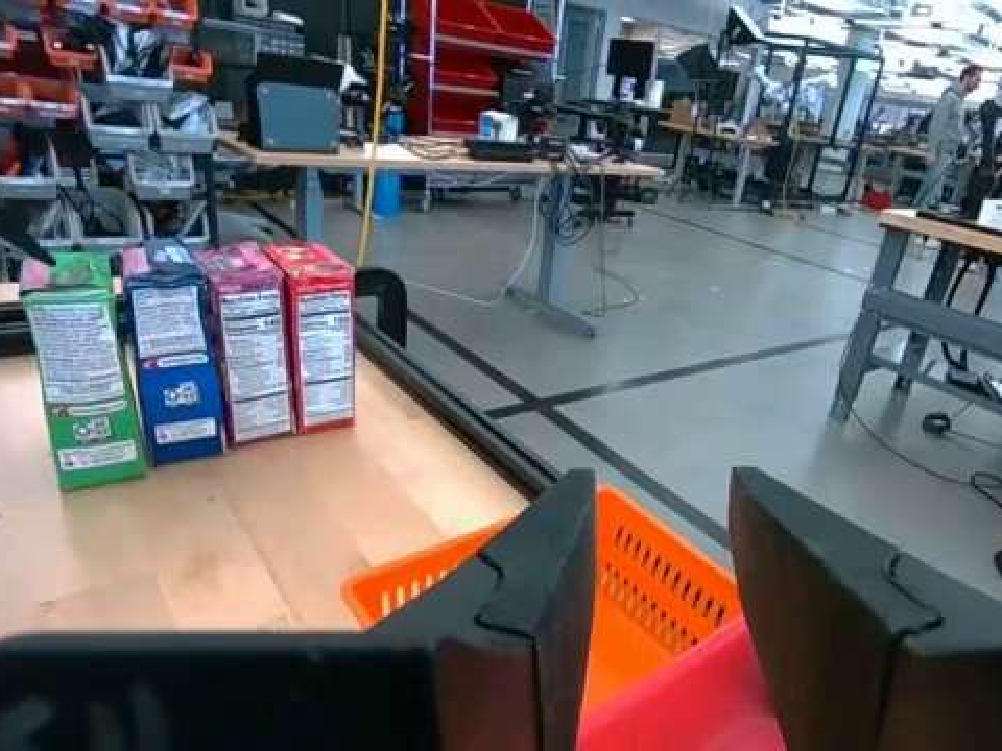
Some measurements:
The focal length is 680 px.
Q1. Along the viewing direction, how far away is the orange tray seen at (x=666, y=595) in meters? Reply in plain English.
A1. The range from the camera to the orange tray seen at (x=666, y=595) is 0.338 metres.

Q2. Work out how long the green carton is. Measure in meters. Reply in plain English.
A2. A ruler laid along the green carton would read about 0.134 metres.

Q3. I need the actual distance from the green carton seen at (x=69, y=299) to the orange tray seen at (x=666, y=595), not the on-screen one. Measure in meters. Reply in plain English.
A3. distance from the green carton seen at (x=69, y=299) to the orange tray seen at (x=666, y=595) is roughly 0.344 metres

